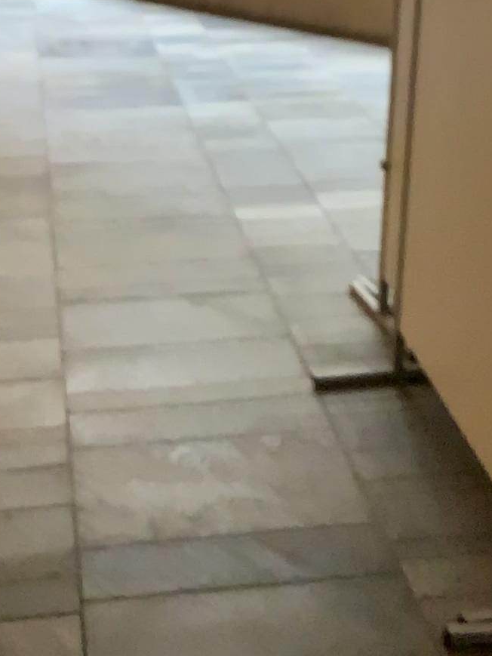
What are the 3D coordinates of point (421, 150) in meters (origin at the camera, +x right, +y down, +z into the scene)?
(0.39, -0.39, 2.69)

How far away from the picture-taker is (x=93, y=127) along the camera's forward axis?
4.77 metres

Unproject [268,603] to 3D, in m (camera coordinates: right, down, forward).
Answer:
(0.04, 0.49, 2.30)

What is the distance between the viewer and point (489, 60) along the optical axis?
2.21 meters

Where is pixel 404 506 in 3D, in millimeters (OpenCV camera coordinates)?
(322, 361, 2568)

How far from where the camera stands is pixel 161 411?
288cm

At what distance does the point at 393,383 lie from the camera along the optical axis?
300 centimetres

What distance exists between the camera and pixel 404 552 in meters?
2.44

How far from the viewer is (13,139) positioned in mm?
4609

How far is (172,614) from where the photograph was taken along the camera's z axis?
2.26 metres

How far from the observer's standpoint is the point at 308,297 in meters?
3.44

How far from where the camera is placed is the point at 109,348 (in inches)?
124
